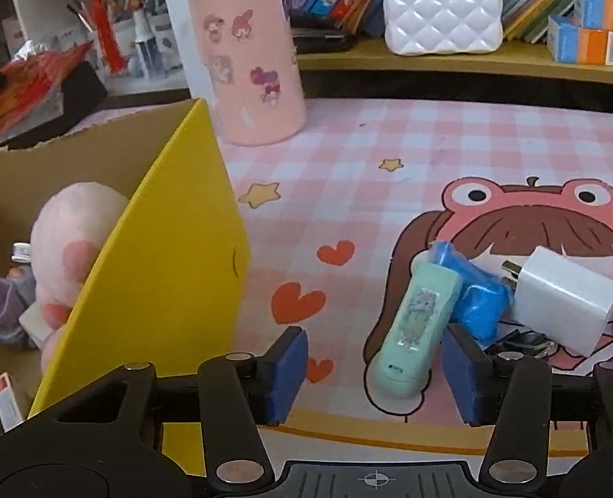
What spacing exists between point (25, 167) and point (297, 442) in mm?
255

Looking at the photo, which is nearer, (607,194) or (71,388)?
(71,388)

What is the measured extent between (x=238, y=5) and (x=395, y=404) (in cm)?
32.5

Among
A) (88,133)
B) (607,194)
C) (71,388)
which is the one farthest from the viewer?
(607,194)

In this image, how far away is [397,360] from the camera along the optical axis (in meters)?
0.216

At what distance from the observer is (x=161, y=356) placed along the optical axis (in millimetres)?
180

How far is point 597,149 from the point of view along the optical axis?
1.127 feet

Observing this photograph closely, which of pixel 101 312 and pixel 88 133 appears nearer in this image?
pixel 101 312

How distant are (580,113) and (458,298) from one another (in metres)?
0.300

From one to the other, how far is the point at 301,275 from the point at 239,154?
0.597 ft

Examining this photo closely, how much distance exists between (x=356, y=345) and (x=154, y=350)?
4.54 inches

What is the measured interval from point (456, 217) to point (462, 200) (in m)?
0.019

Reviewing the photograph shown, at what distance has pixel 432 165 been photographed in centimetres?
36.3

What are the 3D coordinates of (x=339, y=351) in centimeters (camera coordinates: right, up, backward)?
(1.7, -5.6, -24.9)

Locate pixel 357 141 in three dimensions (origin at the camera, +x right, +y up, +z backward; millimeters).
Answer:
(45, 97, -411)

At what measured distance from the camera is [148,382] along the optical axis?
0.298ft

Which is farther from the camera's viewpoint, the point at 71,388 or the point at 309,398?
the point at 309,398

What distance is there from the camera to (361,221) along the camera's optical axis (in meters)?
0.328

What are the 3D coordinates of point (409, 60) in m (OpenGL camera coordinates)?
(0.104, 0.198, -0.451)

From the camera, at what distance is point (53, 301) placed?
23.9 cm

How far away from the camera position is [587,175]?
319 mm

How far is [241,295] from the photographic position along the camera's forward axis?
0.292 metres

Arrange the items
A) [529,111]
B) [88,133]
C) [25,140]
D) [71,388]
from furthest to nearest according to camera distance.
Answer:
1. [25,140]
2. [529,111]
3. [88,133]
4. [71,388]
